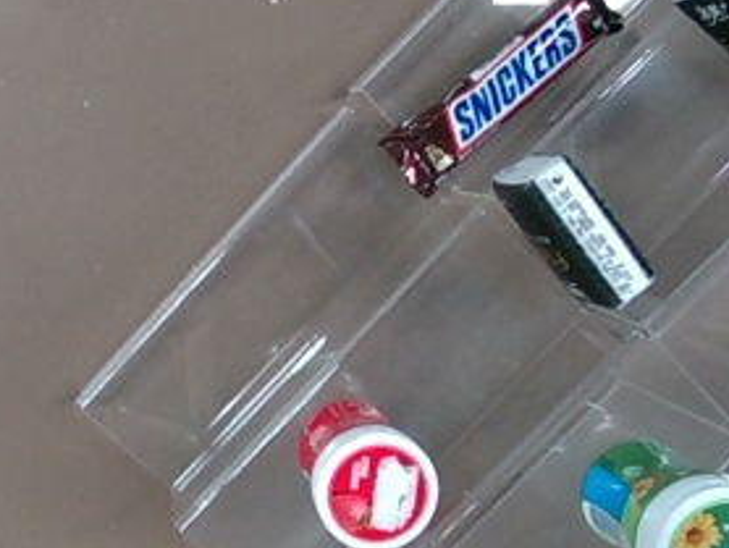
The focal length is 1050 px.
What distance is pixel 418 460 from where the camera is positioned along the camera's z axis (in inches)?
15.85

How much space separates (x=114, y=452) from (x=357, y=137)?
23.1 centimetres

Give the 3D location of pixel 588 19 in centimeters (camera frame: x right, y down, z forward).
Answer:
(10.0, -11.6, 51.2)

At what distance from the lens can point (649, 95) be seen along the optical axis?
0.614 meters

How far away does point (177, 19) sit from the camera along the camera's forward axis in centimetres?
58.1

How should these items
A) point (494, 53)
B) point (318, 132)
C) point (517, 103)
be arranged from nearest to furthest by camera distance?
point (517, 103), point (494, 53), point (318, 132)

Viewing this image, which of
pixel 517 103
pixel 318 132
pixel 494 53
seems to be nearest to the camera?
pixel 517 103

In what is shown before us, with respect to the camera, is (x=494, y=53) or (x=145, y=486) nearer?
(x=494, y=53)

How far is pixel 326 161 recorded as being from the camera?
1.951 ft

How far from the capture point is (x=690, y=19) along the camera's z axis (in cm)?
58.7

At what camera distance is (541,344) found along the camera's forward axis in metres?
0.622

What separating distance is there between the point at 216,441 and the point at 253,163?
0.162 meters

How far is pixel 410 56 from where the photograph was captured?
59.4 centimetres

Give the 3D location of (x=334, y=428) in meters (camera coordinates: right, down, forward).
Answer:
(-0.012, 0.063, 0.424)

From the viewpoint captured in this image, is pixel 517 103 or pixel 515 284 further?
pixel 515 284

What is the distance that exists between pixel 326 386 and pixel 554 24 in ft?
0.720

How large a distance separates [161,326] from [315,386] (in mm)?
96

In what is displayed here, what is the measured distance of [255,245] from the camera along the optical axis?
59.4cm

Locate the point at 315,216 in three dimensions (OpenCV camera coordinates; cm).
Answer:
(-2.8, -3.2, 59.7)

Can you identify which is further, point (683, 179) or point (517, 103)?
point (683, 179)

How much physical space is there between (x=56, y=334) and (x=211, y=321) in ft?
0.297

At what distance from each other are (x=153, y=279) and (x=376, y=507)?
24.5 centimetres

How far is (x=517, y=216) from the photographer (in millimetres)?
500
